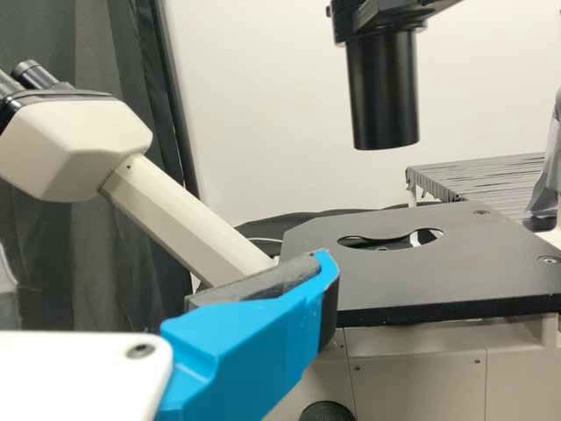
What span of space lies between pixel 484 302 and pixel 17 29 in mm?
1023

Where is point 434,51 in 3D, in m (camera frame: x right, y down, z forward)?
(0.385, -0.401, 0.968)

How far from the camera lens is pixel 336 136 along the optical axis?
3.556ft

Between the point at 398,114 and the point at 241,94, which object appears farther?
the point at 241,94

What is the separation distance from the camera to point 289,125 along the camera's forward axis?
1.098 meters

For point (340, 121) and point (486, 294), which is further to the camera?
point (340, 121)

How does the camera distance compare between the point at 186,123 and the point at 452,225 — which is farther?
the point at 186,123

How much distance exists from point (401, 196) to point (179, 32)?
2.558 ft

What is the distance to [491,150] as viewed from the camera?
3.296ft

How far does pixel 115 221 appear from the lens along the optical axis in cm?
109.9

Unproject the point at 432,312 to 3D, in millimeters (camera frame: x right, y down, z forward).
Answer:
(88, 59, 224)

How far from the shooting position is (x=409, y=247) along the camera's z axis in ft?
0.979

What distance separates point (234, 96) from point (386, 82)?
35.99 inches

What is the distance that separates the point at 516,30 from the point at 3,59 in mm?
1157

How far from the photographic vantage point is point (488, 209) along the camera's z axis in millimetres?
355

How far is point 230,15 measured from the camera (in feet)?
3.460

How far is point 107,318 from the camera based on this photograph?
3.521 feet
